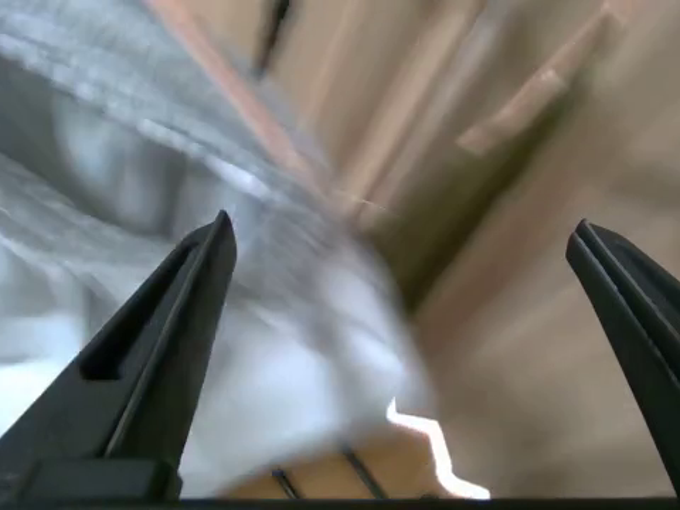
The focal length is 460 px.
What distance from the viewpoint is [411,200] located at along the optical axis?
0.864m

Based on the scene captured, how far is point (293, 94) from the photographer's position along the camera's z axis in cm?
91.1

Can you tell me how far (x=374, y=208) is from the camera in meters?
0.948

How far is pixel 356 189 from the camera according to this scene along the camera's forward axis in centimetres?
94.2

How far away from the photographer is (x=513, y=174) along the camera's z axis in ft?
2.231
